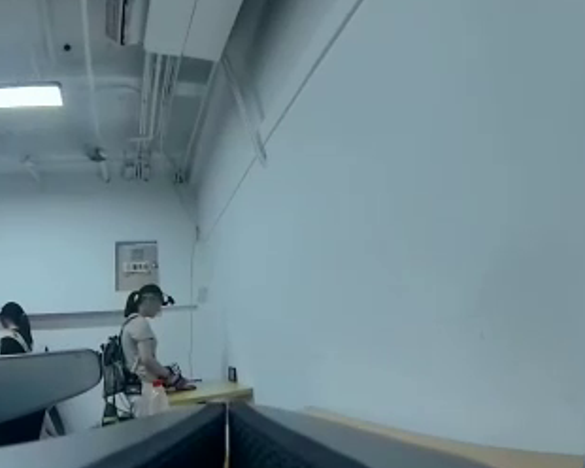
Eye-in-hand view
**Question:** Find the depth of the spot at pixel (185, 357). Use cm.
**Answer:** 262.6 cm

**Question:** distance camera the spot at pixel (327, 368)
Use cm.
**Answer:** 113.1 cm

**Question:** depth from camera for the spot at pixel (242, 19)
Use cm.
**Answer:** 189.6 cm

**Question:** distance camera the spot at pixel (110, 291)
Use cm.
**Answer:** 250.2 cm

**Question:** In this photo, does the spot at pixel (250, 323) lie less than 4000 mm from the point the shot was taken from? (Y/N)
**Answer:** Y

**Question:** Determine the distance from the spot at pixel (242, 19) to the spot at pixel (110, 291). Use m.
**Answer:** 2.778 m

